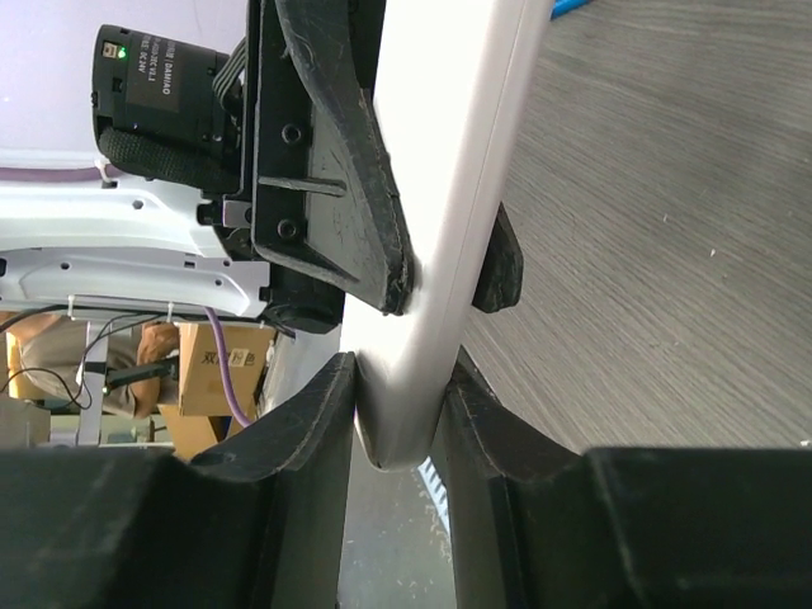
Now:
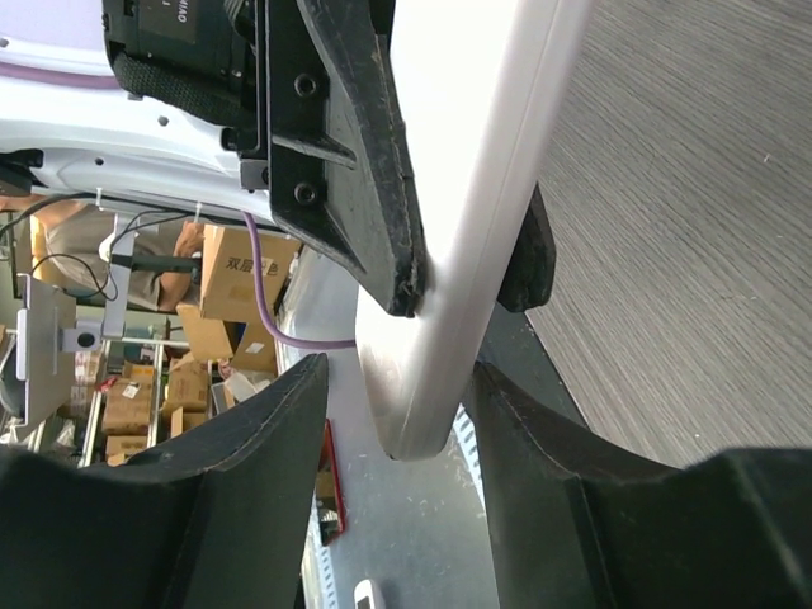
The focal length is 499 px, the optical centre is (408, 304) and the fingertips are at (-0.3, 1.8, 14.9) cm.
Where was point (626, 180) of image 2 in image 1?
[555, 246]
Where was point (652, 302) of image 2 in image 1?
[593, 356]
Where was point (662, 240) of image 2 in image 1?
[593, 298]
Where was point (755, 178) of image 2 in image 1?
[659, 235]
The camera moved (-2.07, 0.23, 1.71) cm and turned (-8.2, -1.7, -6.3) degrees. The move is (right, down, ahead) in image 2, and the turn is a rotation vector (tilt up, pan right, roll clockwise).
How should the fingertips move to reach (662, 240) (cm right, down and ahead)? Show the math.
Match in image 1: (593, 298)
Lens distortion: small
With the camera's turn undone = (593, 298) rotated by (8.2, 1.7, 6.3) degrees = (615, 247)
Disparity in x = 615 - 662 = -47 px
Pixels from centre = 615 - 408 = 207 px
Depth = (focal length × move right - pixels from centre × move ahead) / disparity = (499 × (-2.07) - 207 × 1.71) / (-47) = (-1032.93 - 353.97) / (-47) = -1386.9 / (-47) = 29.5 cm
Right of the camera ≈ 15.3 cm
Down from the camera ≈ -3.8 cm
From the fingertips = (right, down, depth) - fingertips = (15.3, -3.8, 29.5) - (-0.3, 1.8, 14.9) = (15.6, -5.6, 14.6) cm
If I closed now, would that point be between the fingertips? no
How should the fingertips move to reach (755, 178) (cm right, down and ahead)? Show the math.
Match in image 1: (659, 235)
Lens distortion: small
With the camera's turn undone = (659, 235) rotated by (8.2, 1.7, 6.3) degrees = (695, 189)
Disparity in x = 695 - 755 = -60 px
Pixels from centre = 695 - 408 = 287 px
Depth = (focal length × move right - pixels from centre × move ahead) / disparity = (499 × (-2.07) - 287 × 1.71) / (-60) = (-1032.93 - 490.77) / (-60) = -1523.7 / (-60) = 25.4 cm
Right of the camera ≈ 18.0 cm
Down from the camera ≈ -6.5 cm
From the fingertips = (right, down, depth) - fingertips = (18.0, -6.5, 25.4) - (-0.3, 1.8, 14.9) = (18.3, -8.3, 10.5) cm
If I closed now, would that point be between the fingertips? no
